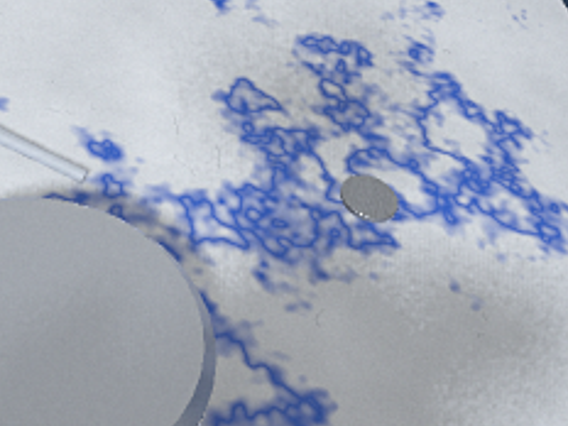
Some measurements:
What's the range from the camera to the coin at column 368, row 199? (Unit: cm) 35.8 cm.
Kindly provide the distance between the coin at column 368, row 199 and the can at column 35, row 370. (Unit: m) 0.149 m.
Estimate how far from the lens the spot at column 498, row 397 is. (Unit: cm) 32.2 cm.
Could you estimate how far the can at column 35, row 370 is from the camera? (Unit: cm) 24.1 cm.
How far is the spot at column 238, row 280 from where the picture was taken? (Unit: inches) 12.7 in.
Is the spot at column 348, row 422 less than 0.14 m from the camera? No.
